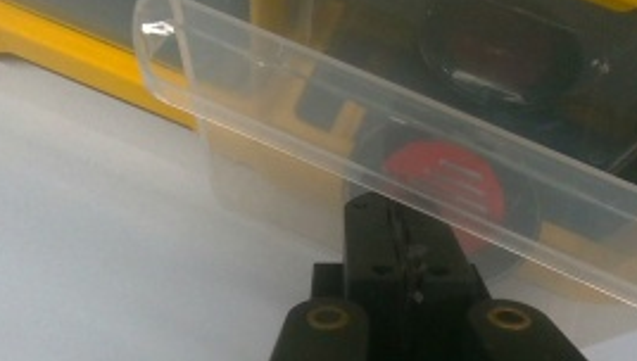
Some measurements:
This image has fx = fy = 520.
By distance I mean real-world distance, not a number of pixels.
Euclidean pixel [177, 305]–pixel [288, 70]:
0.116 m
camera-to-red disc distance:
0.079 m
